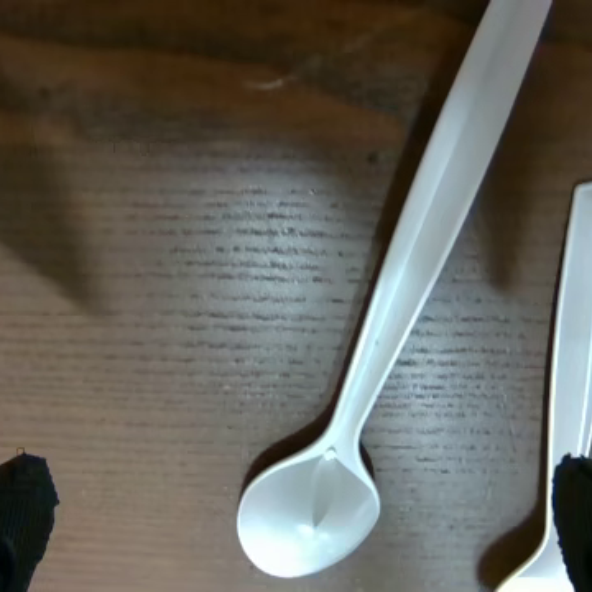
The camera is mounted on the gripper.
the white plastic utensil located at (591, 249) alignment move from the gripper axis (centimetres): right: 6.0 / up: 3.4
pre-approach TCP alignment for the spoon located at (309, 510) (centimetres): right: 0.5 / down: 4.5
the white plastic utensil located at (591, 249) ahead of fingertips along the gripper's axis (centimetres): 2.9
